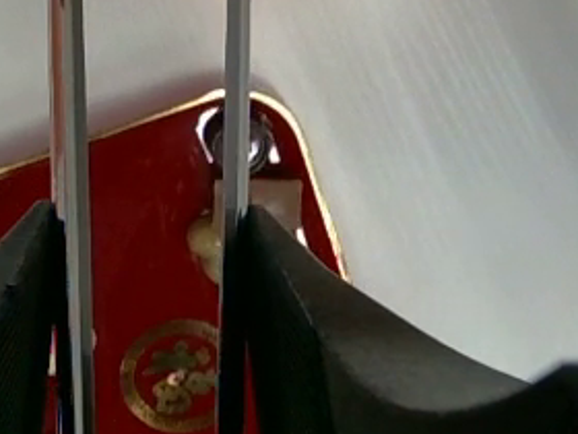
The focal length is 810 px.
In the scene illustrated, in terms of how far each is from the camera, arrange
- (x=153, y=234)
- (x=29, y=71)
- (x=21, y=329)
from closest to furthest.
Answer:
(x=21, y=329) < (x=29, y=71) < (x=153, y=234)

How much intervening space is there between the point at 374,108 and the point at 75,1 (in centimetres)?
13.3

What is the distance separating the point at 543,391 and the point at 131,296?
1.067ft

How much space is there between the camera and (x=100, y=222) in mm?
343

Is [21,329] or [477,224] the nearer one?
[21,329]

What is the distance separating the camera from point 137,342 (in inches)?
14.24

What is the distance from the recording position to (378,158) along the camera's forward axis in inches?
14.00

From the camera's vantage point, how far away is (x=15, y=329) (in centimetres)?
9.1

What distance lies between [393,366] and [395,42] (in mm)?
275

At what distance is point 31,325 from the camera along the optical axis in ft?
0.322

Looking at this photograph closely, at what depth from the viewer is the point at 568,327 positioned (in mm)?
395

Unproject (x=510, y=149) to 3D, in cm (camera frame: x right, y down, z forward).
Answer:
(9.4, -3.0, 36.4)

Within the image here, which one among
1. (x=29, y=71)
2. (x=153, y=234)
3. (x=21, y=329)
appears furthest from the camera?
(x=153, y=234)

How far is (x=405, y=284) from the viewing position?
376 millimetres

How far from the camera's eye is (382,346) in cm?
8.9

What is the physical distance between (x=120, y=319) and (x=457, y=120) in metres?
0.169

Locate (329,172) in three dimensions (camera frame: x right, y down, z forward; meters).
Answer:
(0.016, -0.019, 0.354)

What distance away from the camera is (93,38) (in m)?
0.320

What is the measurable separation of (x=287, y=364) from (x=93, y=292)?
0.274m

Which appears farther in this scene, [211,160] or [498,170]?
[498,170]

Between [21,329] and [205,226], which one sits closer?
[21,329]

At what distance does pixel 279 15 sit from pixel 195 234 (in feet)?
0.319

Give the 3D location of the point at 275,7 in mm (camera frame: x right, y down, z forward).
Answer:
(-6, -86, 328)
